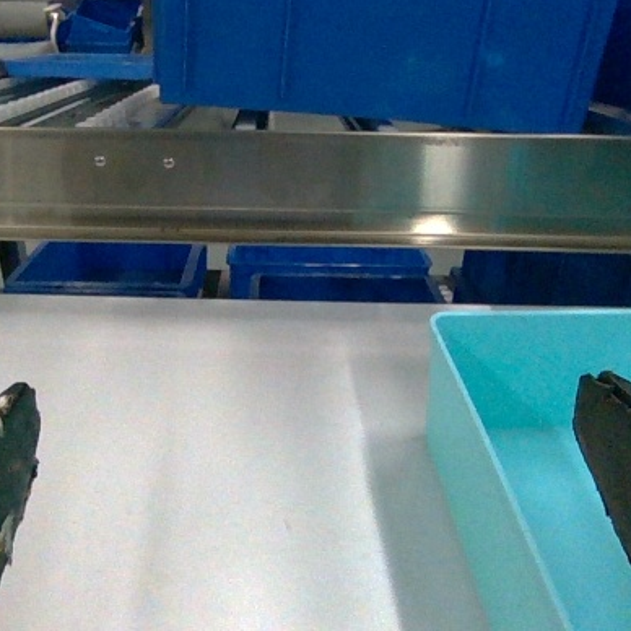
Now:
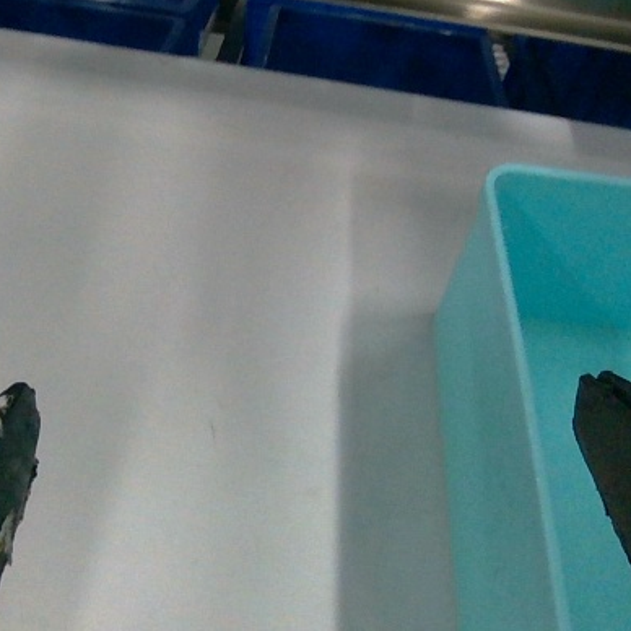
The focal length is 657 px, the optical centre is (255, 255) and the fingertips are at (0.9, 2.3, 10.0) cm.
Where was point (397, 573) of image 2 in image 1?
[439, 601]
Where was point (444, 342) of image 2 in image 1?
[435, 448]
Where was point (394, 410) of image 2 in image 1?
[411, 498]
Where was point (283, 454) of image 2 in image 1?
[338, 533]
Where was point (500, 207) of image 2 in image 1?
[446, 340]
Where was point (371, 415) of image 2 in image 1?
[396, 503]
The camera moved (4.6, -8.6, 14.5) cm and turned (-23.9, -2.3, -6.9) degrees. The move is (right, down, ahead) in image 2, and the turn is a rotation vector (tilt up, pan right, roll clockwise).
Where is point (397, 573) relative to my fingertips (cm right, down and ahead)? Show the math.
In image 1: (439, 601)
Lens distortion: small
Corrected for the turn = (439, 601) rotated by (23.9, 2.3, 6.9) degrees = (421, 320)
Shift in y = 320 − 573 = -253 px
Pixels from centre = 320 − 255 = 65 px
Depth = (focal length × move down − pixels from centre × move ahead) / shift = (657 × (-8.6) − 65 × 14.5) / (-253) = (-5650.2 − 942.5) / (-253) = -6592.7 / (-253) = 26.1 cm
Right of the camera = (x − centre x) × depth / focal length = (397 − 255) × 26.1 / 657 = 5.6 cm
Down from the camera = (y − centre y) × depth / focal length = (573 − 255) × 26.1 / 657 = 12.6 cm
Offset = (right, down, depth) − fingertips = (5.6, 12.6, 26.1) − (0.9, 2.3, 10.0) = (4.7, 10.3, 16.1) cm
Would the fingertips close on that exact spot? no
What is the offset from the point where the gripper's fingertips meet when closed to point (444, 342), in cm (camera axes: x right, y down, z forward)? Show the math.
In image 1: (435, 448)
Lens distortion: small
Corrected for the turn = (435, 448) rotated by (23.9, 2.3, 6.9) degrees = (449, 191)
Shift in y = 191 − 342 = -151 px
Pixels from centre = 191 − 255 = -64 px
Depth = (focal length × move down − pixels from centre × move ahead) / shift = (657 × (-8.6) − (-64) × 14.5) / (-151) = (-5650.2 − (-928)) / (-151) = -4722.2 / (-151) = 31.3 cm
Right of the camera = (x − centre x) × depth / focal length = (444 − 255) × 31.3 / 657 = 9.0 cm
Down from the camera = (y − centre y) × depth / focal length = (342 − 255) × 31.3 / 657 = 4.1 cm
Offset = (right, down, depth) − fingertips = (9.0, 4.1, 31.3) − (0.9, 2.3, 10.0) = (8.1, 1.8, 21.3) cm
Would the fingertips close on that exact spot? no
